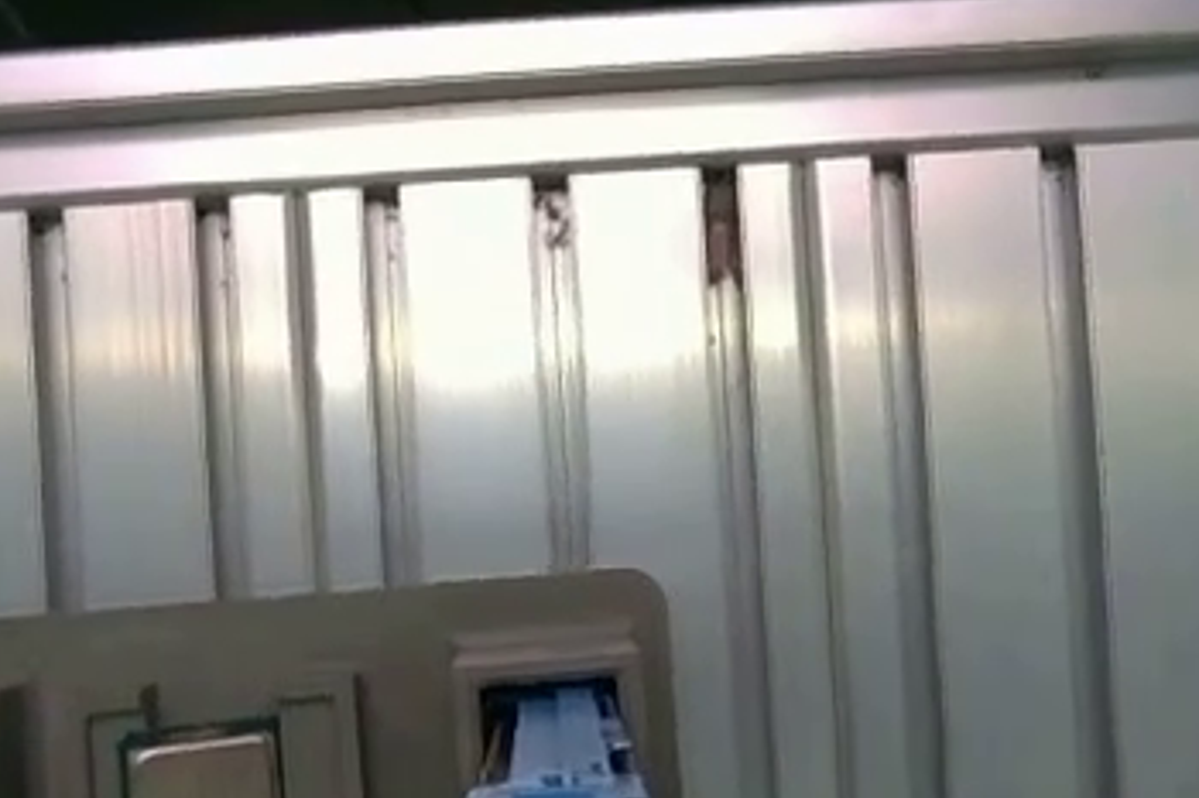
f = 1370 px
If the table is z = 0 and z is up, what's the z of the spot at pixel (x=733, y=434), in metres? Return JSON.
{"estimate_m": 0.000}

